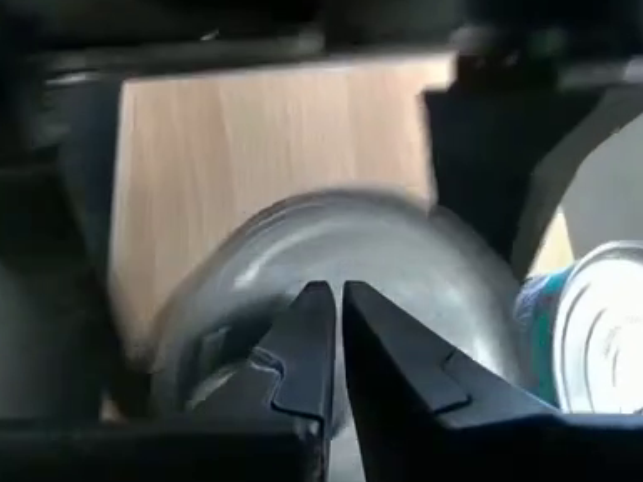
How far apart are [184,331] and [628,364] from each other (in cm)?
13.3

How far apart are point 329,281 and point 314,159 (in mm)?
105

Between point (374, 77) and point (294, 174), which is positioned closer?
point (294, 174)

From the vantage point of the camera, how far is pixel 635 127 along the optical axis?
84.46 inches

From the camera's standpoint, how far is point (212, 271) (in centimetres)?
11.3

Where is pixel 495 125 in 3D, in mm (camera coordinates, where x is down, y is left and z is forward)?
(-28, -42, 132)

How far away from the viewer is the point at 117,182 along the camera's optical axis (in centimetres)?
17.6

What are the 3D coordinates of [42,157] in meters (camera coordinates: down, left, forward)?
(-0.012, 0.041, 0.078)

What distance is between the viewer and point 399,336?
80 mm

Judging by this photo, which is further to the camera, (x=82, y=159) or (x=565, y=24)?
(x=82, y=159)

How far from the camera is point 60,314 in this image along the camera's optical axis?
96 millimetres

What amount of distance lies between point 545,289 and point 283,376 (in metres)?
0.124

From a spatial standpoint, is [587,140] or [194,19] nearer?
[194,19]

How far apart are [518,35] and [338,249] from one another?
6.4 cm

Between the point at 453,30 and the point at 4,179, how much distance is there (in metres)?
0.088

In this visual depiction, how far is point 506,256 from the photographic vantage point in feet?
0.448

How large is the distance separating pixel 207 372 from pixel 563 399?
3.94 inches

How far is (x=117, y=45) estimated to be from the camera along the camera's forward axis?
0.084 metres

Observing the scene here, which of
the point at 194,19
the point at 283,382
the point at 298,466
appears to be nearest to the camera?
the point at 298,466

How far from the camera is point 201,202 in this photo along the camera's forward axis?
0.605 feet

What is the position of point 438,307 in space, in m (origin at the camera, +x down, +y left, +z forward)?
(0.014, -0.025, 0.116)

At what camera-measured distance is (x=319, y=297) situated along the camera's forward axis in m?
0.095

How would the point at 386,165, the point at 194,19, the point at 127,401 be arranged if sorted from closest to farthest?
1. the point at 194,19
2. the point at 127,401
3. the point at 386,165
